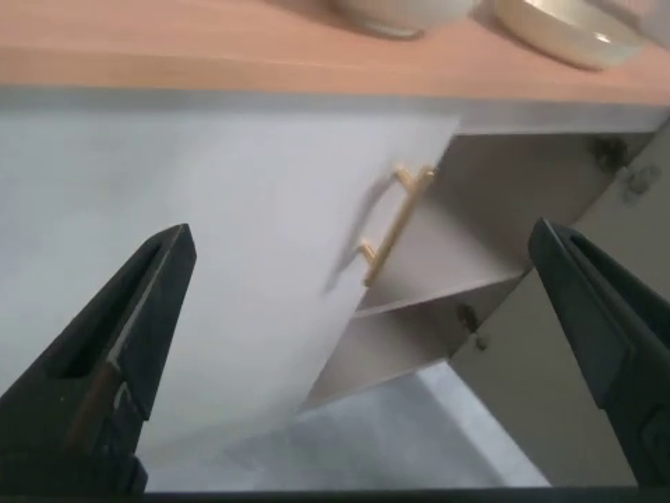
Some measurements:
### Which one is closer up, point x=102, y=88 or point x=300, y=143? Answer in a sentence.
In this photo, of point x=102, y=88 and point x=300, y=143, the one closer to the camera is point x=102, y=88.

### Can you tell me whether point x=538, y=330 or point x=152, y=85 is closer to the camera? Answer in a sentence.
Comparing point x=538, y=330 and point x=152, y=85, the smaller distance from the camera belongs to point x=152, y=85.

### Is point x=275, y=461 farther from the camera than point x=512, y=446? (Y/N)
N

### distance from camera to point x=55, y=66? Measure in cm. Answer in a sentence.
Point x=55, y=66 has a depth from the camera of 17.9cm.

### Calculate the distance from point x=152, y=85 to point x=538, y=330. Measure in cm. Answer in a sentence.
A straight line from point x=152, y=85 to point x=538, y=330 would be 74.1cm long.

